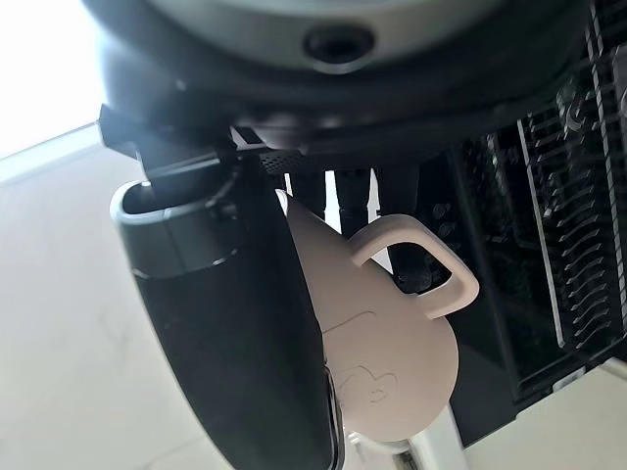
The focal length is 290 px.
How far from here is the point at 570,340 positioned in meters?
0.42

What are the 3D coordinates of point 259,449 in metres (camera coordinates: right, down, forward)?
(-0.012, 0.047, 0.068)

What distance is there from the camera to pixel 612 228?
1.277ft

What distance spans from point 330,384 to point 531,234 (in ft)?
1.33

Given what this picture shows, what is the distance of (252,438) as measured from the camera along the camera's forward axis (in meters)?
0.07

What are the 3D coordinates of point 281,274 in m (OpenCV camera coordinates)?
(-0.007, 0.006, 0.063)

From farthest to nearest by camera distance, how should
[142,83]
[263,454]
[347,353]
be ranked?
[347,353], [263,454], [142,83]

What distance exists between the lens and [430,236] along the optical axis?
0.369 ft

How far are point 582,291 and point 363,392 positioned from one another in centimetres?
45.2

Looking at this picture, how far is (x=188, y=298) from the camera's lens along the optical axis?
0.180ft

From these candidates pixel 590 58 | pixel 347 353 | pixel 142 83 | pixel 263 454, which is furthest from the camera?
pixel 590 58

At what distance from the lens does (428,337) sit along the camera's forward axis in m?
0.13

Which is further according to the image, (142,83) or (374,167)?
(374,167)

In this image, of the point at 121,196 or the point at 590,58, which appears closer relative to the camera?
the point at 121,196

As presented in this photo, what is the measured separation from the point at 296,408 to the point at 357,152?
60 mm

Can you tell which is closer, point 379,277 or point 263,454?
point 263,454

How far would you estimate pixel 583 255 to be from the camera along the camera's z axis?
39.5cm

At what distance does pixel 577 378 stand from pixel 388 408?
0.48m

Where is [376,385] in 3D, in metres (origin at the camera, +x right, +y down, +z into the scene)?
(0.026, 0.057, 0.121)

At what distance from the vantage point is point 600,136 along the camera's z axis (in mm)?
357

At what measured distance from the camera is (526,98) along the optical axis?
0.05 metres

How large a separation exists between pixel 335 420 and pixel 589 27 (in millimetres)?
471

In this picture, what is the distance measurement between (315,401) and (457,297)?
3.41 inches
